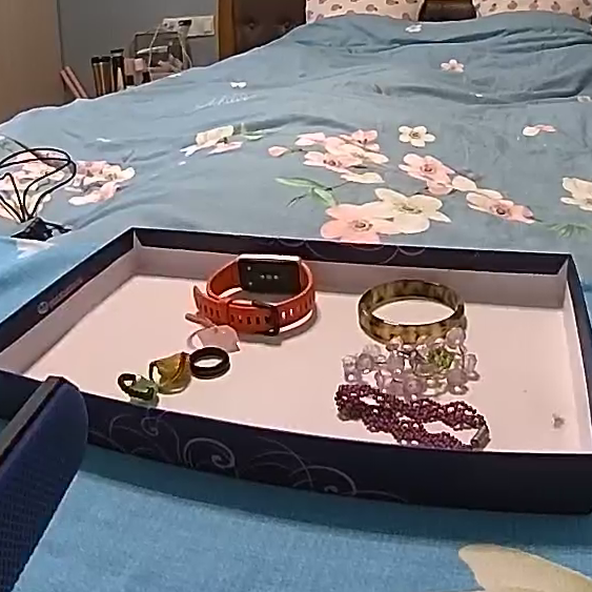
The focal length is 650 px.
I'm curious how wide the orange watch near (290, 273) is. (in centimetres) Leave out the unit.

7.0

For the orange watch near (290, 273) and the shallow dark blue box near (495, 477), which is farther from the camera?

orange watch

